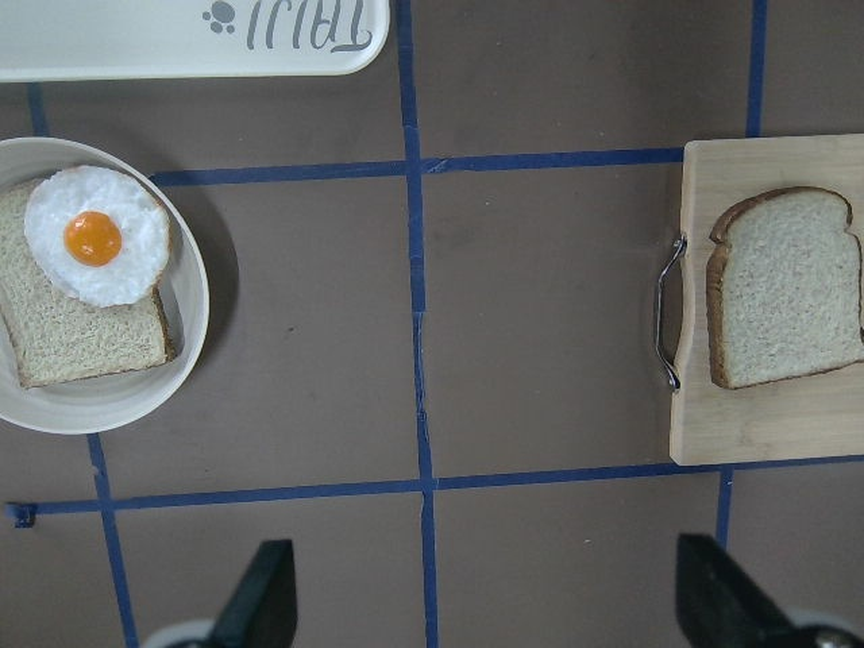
Q1. Which edge of the fried egg located at (95, 226), right or left as the camera sees it, should a person grab to hold it at the end farthest from the gripper?
[A] right
[B] left
A1. B

Q2. Is the strip of image to the left of the fried egg located at (95, 226) wider than the strip to its right?
[A] yes
[B] no
A2. B

